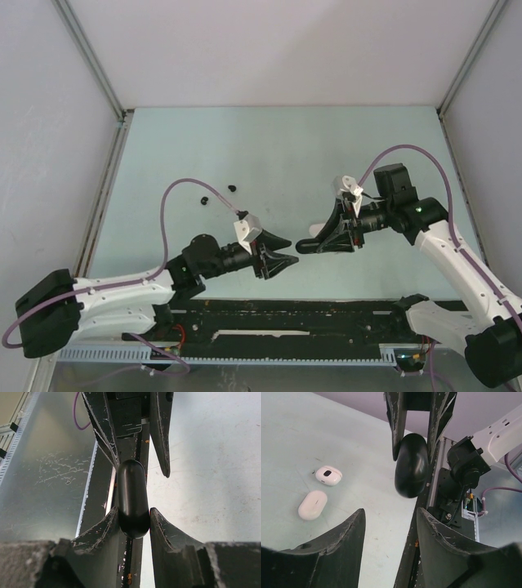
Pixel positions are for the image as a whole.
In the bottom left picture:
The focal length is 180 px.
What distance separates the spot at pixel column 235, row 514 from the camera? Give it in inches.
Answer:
12.5 inches
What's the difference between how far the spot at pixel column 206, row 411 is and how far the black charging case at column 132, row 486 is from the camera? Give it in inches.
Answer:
11.7 inches
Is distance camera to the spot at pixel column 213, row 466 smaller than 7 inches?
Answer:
no
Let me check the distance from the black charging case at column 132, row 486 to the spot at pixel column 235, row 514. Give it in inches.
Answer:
10.6 inches
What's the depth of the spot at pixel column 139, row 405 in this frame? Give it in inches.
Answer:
7.8 inches
